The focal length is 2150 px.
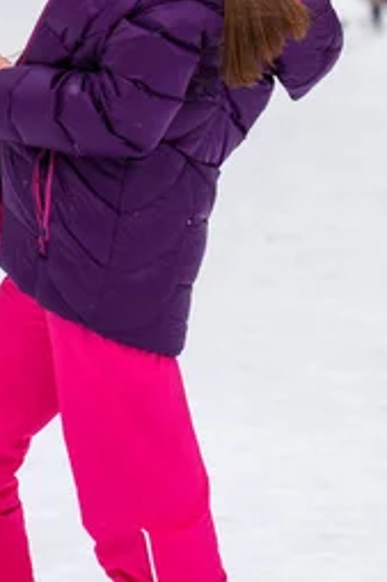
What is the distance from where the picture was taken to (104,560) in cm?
348

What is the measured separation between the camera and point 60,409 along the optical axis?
3484 millimetres

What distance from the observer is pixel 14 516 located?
3587 millimetres

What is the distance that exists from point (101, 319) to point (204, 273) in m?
5.02

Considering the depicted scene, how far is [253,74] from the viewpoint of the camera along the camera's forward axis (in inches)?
129

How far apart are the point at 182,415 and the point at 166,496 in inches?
5.2

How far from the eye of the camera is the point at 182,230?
3.36 metres

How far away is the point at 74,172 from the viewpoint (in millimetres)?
3301

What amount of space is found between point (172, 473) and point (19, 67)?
689 mm

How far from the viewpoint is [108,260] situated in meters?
3.29

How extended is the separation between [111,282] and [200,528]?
1.45 ft

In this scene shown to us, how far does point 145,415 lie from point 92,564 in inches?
63.0

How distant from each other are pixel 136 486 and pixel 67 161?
1.74 ft

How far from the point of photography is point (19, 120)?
3242 millimetres

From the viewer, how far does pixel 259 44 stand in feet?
10.8

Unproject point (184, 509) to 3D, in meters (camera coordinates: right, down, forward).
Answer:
(-0.01, 0.35, 3.43)

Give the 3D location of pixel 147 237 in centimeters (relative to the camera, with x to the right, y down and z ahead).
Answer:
(-7, -8, 331)

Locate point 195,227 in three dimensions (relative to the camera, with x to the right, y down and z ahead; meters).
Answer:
(0.00, -0.10, 3.40)
